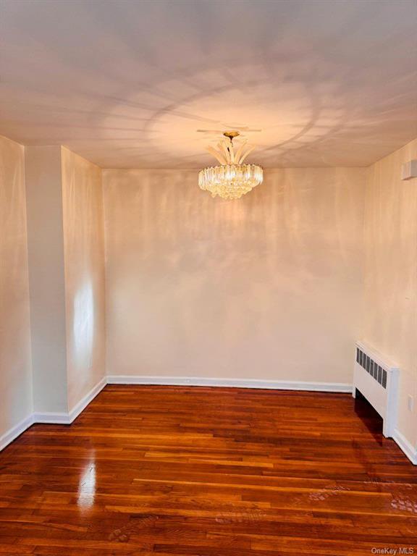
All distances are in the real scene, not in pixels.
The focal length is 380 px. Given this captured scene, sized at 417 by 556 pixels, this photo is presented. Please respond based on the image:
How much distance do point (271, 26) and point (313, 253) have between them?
2.96 meters

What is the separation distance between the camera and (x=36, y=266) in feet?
10.9

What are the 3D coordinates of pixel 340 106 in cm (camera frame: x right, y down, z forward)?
(79, -102, 226)

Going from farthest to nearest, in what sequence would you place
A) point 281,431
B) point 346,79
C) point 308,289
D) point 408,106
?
point 308,289, point 281,431, point 408,106, point 346,79

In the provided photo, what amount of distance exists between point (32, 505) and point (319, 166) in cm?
385

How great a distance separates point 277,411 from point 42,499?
2.19m

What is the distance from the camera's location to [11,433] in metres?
3.12

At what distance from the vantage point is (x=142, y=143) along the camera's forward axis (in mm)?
3105

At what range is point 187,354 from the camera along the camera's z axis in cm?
438

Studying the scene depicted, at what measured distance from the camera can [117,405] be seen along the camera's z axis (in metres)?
3.86

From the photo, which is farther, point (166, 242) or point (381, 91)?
point (166, 242)

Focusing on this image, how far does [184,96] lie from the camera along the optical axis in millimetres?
2100

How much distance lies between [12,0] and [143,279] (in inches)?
126

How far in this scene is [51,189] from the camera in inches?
129

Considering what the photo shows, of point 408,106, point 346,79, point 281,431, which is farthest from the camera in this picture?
point 281,431

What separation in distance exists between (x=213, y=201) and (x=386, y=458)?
2.90 m

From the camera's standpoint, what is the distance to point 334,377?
13.9 ft

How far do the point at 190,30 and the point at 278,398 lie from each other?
3.53m

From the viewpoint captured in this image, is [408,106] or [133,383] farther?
[133,383]

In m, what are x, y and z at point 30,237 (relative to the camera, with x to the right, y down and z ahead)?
(-1.56, -0.35, 3.32)

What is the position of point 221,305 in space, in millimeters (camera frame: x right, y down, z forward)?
(152, 316, 4297)

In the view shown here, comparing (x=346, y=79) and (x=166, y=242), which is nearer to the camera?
(x=346, y=79)

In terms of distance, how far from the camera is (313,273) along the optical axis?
4.18 meters
